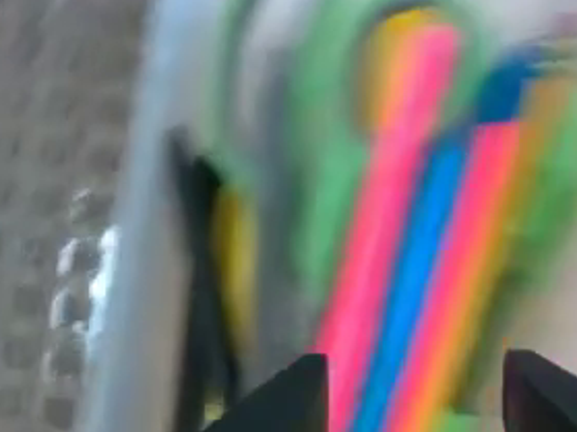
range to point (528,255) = 17.4 cm
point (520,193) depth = 17.3 cm
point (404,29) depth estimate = 17.8 cm
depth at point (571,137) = 17.4 cm
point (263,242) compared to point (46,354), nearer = point (263,242)
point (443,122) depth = 17.2 cm
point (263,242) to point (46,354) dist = 8.4 cm
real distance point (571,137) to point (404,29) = 5.3 cm
